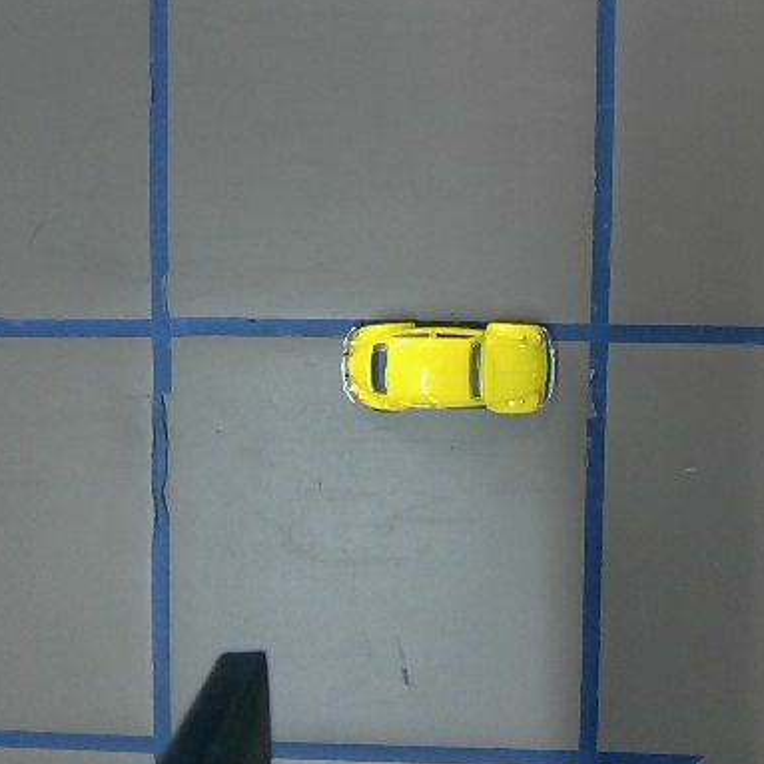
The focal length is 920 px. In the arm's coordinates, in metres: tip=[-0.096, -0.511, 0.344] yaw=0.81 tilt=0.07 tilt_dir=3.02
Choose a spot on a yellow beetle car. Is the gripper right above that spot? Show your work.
Yellow beetle car: pixel (495, 368)
Going straight down, the gripper lands at: (522, 419)
Error right in the image ≈ -0.013 m
Error up in the image ≈ 0.029 m
Image right, in the arm's axes = (cos(yaw), sin(yaw)) = (cos(0.81), sin(0.81)) = (0.689, 0.724)
Image up, in the arm's axes = (-sin(yaw), cos(yaw)) = (-0.724, 0.689)
Move = error right × image right + error up × image up = -0.013 × (0.689, 0.724) + 0.029 × (-0.724, 0.689) = (-0.030, 0.011) m
New position = tip + move = (-0.096, -0.511) + (-0.030, 0.011) = (-0.126, -0.500) m
Length of the move = √((-0.030)² + 0.011²) = 0.032 m
Lined up (within 0.02 m)? 0.032 ≥ 0.02, so no
